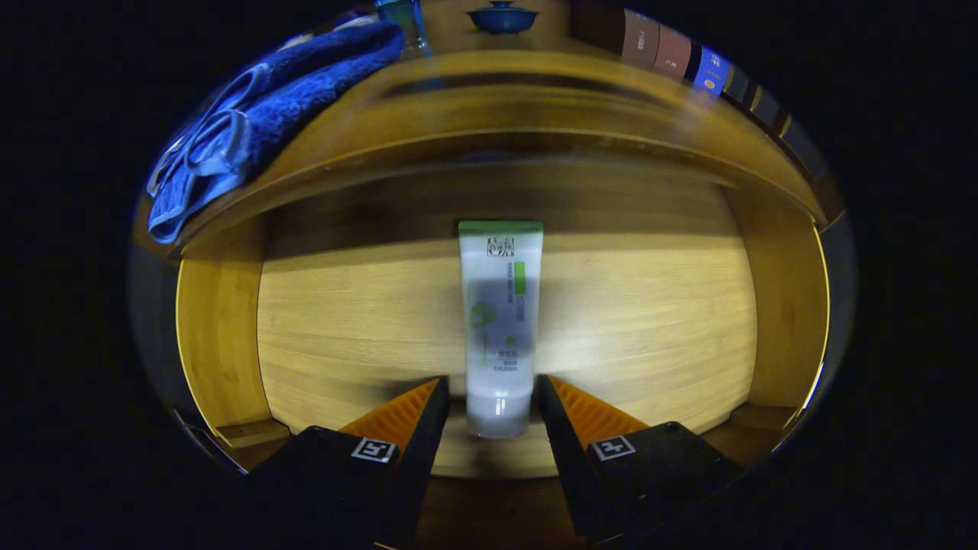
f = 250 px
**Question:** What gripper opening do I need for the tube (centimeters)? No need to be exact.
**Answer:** 4 cm or so.

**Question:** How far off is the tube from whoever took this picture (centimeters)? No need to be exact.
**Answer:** About 14 cm from the camera.

